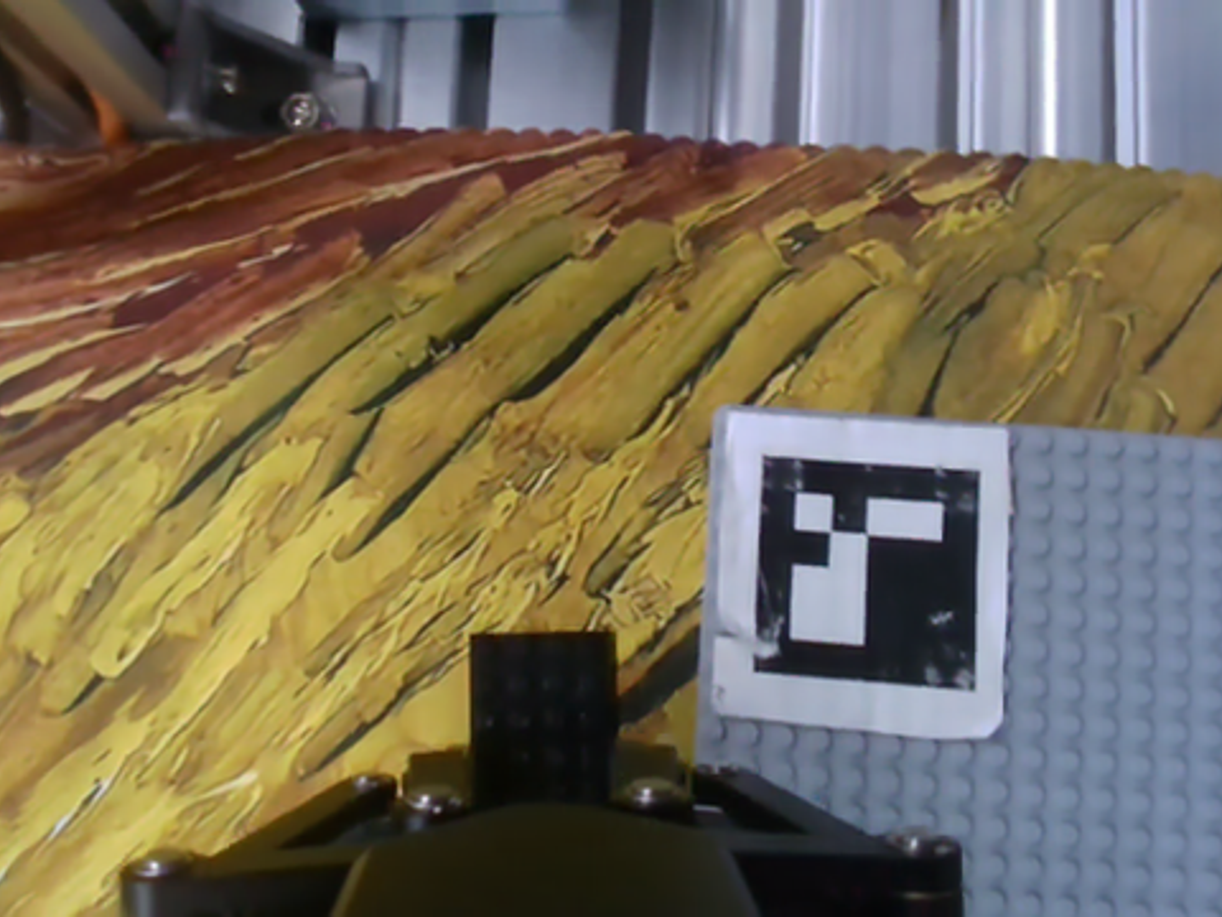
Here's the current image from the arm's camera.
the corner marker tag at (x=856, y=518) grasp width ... 6.7 cm
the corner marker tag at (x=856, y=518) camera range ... 26.6 cm
